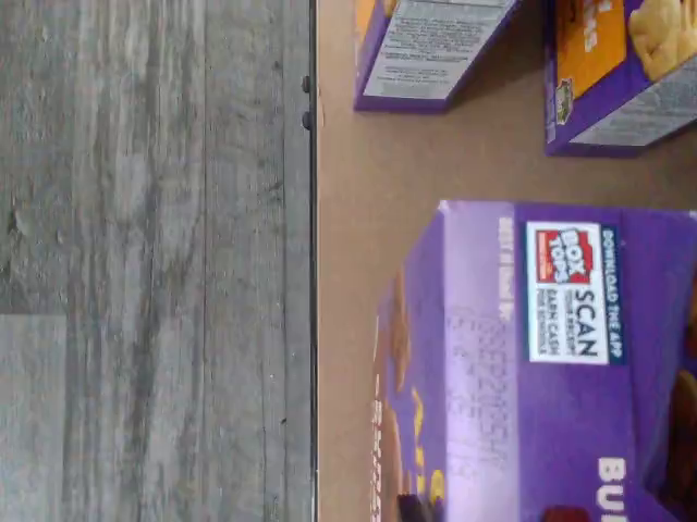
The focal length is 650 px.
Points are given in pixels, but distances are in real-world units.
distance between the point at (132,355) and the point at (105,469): 0.065 metres
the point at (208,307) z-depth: 0.390 metres
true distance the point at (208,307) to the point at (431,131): 0.165 metres
